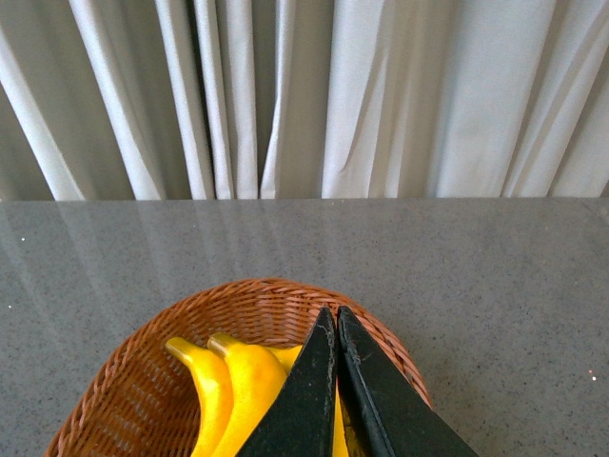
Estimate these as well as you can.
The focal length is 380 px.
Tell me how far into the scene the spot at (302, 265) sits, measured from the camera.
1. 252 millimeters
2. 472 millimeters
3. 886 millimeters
2
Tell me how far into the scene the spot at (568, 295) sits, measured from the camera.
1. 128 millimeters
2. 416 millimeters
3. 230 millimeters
2
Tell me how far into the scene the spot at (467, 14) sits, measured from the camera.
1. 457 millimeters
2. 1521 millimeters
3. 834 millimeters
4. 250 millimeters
1
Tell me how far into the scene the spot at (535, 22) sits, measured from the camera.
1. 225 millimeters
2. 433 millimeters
2
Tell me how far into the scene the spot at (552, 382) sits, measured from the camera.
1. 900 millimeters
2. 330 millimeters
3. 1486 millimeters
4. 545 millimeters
2
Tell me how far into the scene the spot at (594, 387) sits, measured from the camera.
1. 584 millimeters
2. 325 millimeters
2
